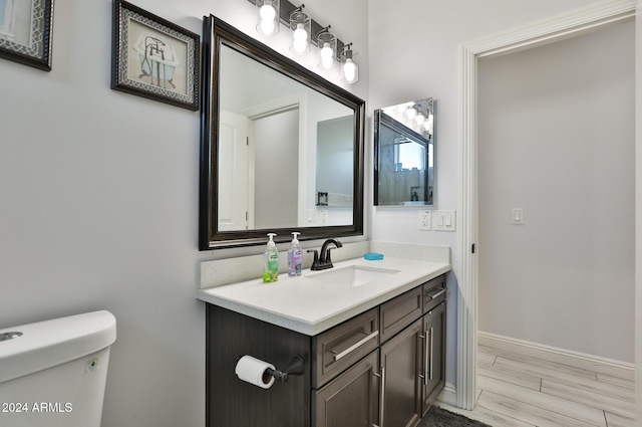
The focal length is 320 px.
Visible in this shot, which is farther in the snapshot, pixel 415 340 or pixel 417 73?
pixel 417 73

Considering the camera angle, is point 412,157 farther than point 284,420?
Yes

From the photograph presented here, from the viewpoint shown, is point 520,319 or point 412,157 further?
point 520,319

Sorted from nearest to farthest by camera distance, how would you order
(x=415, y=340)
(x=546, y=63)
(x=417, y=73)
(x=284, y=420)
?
1. (x=284, y=420)
2. (x=415, y=340)
3. (x=417, y=73)
4. (x=546, y=63)

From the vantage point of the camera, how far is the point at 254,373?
3.11 ft

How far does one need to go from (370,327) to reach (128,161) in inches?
39.6

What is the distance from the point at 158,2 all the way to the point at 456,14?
1.66m

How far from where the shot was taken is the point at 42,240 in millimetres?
869

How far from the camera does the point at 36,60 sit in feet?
2.77

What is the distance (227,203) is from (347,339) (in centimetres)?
71

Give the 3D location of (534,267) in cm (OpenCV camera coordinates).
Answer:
(169, 43, 254)

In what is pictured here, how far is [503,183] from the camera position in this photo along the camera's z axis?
2.66 m

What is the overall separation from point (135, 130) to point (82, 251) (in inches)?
16.3

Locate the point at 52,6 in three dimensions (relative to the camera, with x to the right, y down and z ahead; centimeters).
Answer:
(-73, -56, 87)

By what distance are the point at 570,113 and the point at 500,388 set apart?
6.66 ft

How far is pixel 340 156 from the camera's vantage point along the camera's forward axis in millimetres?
2018

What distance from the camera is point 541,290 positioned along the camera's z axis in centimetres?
251

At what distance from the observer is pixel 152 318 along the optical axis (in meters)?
1.10

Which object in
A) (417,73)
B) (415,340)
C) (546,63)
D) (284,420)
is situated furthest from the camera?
(546,63)

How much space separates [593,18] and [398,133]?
3.47 feet

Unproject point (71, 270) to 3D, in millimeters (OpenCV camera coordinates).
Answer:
(-716, 164, 917)

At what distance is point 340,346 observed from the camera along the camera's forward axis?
103 centimetres

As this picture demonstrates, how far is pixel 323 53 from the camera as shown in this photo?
1801mm
